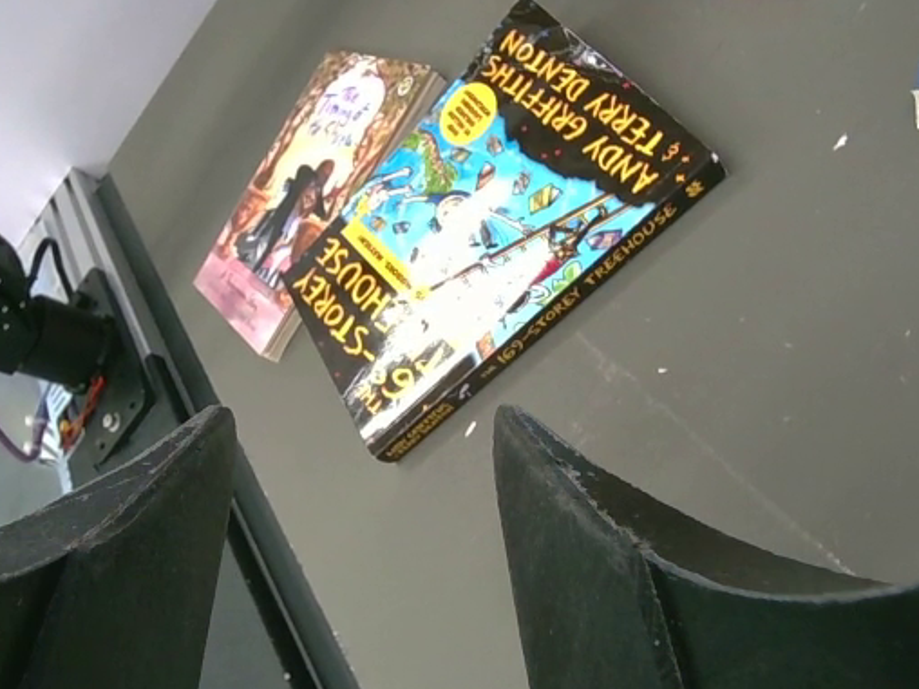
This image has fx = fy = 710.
(1) Need the cover at (545, 169)'s length. Use a full sentence.
Solution: The real-world length of the cover at (545, 169) comes to approximately 0.197 metres.
(2) How far into the scene is the cover at (545, 169), counting from the camera? Use a full sentence.
Solution: The camera is separated from the cover at (545, 169) by 0.318 metres.
